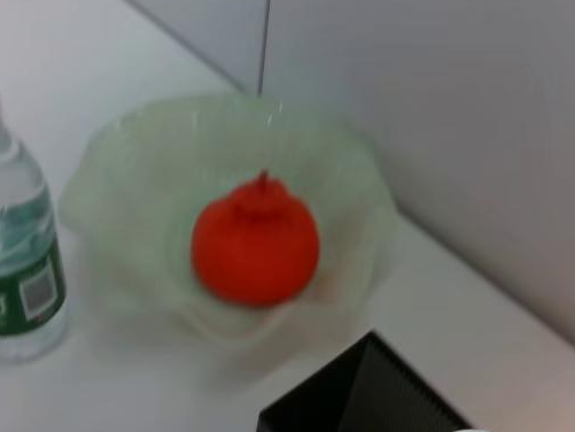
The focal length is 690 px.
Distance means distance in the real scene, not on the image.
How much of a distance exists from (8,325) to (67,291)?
73mm

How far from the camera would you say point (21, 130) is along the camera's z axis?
56.8cm

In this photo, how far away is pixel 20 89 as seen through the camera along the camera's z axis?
60.3 centimetres

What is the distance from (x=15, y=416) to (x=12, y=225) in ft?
0.391

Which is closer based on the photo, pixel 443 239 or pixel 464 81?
pixel 464 81

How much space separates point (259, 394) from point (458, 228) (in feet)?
0.646

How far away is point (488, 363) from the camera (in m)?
0.460

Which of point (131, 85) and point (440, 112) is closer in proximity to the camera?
point (440, 112)

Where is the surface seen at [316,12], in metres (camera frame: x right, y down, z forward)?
(0.022, -0.154, 0.523)

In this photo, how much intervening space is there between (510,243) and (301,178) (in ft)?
0.528

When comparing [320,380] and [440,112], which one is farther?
[440,112]

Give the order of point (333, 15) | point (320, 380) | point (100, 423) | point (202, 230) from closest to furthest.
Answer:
1. point (320, 380)
2. point (100, 423)
3. point (202, 230)
4. point (333, 15)

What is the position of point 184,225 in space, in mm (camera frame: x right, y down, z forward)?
(-75, 7, 508)

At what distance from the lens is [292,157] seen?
537 millimetres

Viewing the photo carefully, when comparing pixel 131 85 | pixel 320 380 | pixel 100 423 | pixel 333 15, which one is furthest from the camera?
pixel 131 85

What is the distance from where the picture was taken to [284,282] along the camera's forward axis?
0.448 m

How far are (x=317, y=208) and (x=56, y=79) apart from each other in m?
0.270

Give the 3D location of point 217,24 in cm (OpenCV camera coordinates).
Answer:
(-6.3, -17.1, 62.4)

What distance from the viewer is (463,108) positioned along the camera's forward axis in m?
0.462

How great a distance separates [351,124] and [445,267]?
0.441 ft

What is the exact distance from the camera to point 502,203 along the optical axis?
1.560ft

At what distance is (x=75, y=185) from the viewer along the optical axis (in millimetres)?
452

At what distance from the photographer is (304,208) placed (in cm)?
46.5
